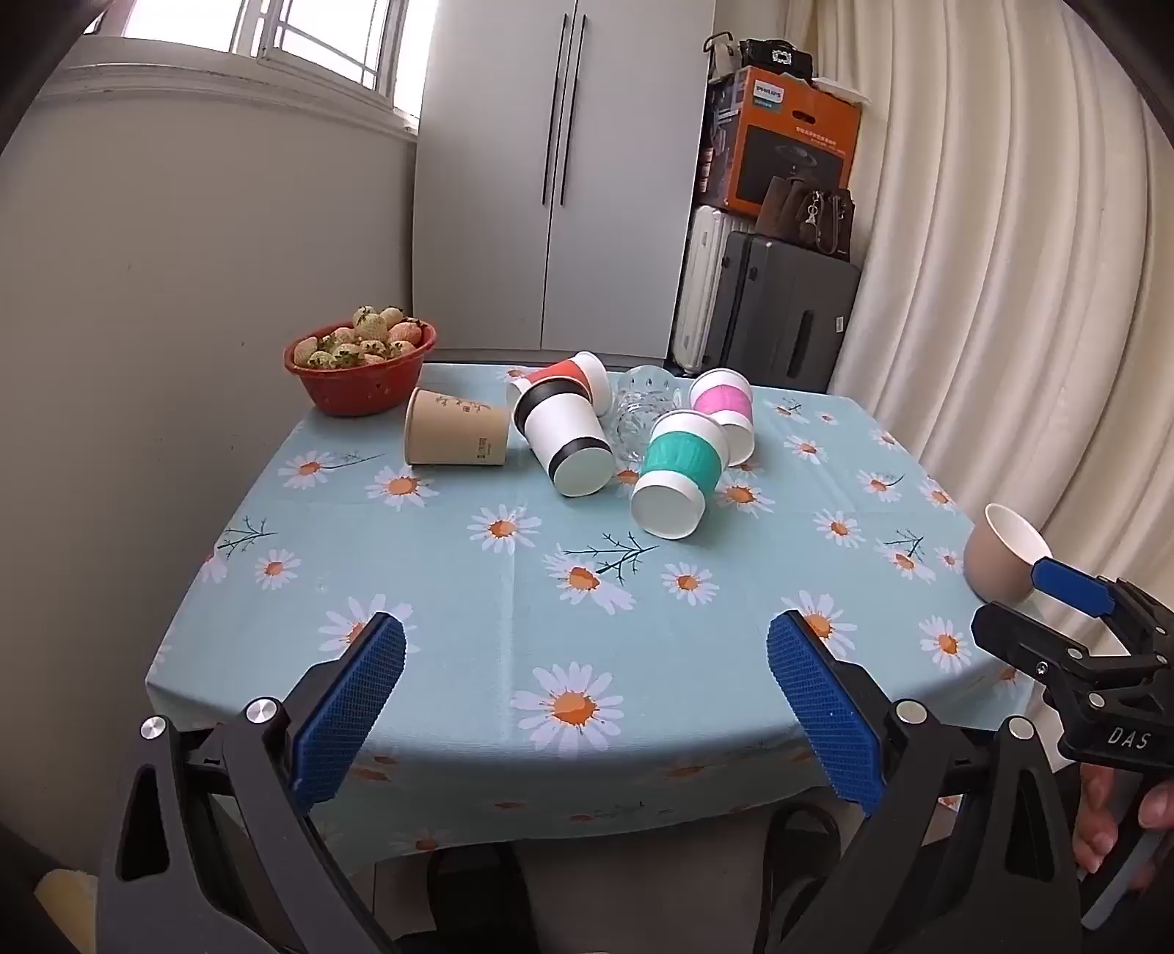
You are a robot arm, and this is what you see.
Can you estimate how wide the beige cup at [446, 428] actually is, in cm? ~5.7 centimetres.
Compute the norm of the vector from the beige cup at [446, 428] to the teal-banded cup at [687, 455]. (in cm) ~19.6 centimetres.
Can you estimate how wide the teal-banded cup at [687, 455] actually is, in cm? ~5.9 centimetres.
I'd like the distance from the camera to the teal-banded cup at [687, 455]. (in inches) ~13.4 inches.
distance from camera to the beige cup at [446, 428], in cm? ~36.1 centimetres.
